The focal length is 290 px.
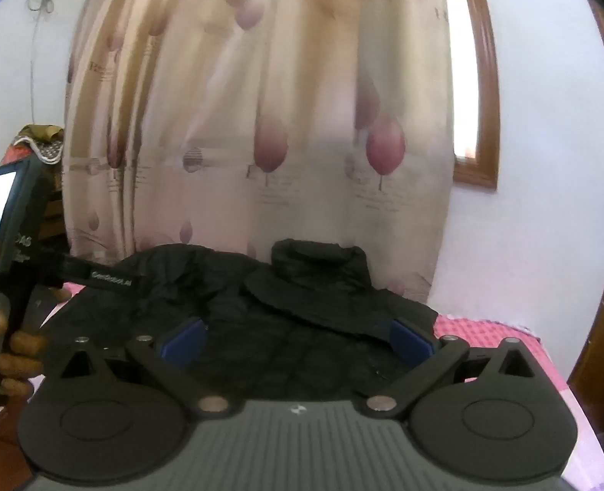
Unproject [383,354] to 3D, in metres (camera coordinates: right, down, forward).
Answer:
(0.128, 0.171, 0.416)

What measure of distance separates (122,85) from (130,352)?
1040 millimetres

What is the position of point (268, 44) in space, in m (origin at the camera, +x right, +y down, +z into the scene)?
(-0.087, -0.525, 0.611)

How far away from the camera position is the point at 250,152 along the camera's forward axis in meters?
0.737

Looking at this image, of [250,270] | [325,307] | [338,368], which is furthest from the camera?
[250,270]

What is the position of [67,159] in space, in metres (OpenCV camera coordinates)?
(-0.928, -0.351, 0.814)

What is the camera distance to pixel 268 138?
0.642 meters

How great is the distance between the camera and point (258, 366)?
37.2 cm

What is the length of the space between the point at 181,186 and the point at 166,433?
2.867ft

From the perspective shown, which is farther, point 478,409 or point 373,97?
point 373,97

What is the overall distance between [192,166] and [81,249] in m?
0.651

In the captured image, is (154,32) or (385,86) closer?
(385,86)

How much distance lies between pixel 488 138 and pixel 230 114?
0.685 m

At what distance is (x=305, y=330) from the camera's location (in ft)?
1.561

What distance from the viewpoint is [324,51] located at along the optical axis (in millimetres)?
594

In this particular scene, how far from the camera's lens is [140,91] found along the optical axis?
0.713 meters

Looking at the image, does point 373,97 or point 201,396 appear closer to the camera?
point 201,396

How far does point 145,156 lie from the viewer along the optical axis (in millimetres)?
749

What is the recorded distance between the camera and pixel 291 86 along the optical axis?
621 millimetres

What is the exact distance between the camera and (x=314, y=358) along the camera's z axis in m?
0.408

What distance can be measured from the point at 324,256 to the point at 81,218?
0.997m

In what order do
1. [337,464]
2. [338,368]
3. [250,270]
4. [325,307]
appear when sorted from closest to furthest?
[337,464]
[338,368]
[325,307]
[250,270]

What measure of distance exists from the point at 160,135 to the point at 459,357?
2.968ft
